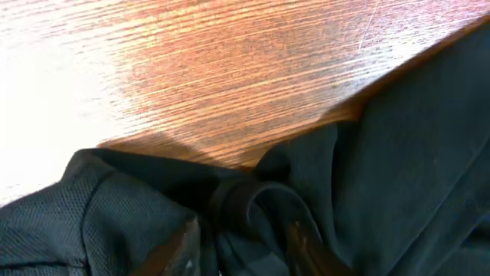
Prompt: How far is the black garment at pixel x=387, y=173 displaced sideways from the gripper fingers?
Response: I'd say 0.069 meters right.

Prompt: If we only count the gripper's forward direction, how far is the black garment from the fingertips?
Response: 0.029 meters more.

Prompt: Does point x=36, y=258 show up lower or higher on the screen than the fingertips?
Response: Point x=36, y=258 is lower in the photo.

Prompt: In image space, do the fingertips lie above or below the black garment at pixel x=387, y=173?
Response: The fingertips appear below the black garment at pixel x=387, y=173 in the picture.

